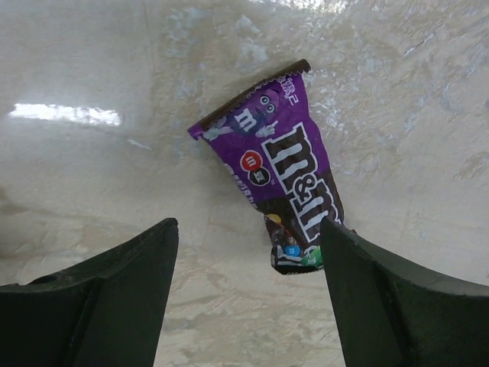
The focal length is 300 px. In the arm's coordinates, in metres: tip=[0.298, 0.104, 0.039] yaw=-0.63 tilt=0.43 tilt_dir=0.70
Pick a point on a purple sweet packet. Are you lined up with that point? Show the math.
Purple sweet packet: at (263, 134)
Spot straight below the gripper: (242, 193)
Gap right in the picture: about 0.009 m
Gap up in the picture: about 0.042 m
Picture right, in the arm's axes = (cos(yaw), sin(yaw)) = (cos(-0.63), sin(-0.63)) = (0.808, -0.589)
Picture up, in the arm's axes = (-sin(yaw), cos(yaw)) = (0.589, 0.808)
Move = gap right * picture right + gap up * picture up = 0.009 * (0.808, -0.589) + 0.042 * (0.589, 0.808) = (0.032, 0.029) m
New position = tip + move = (0.298, 0.104) + (0.032, 0.029) = (0.330, 0.133) m
Length of the move = sqrt(0.032^2 + 0.029^2) = 0.043 m
Lined up (within 0.02 m)? 0.043 >= 0.02, so no
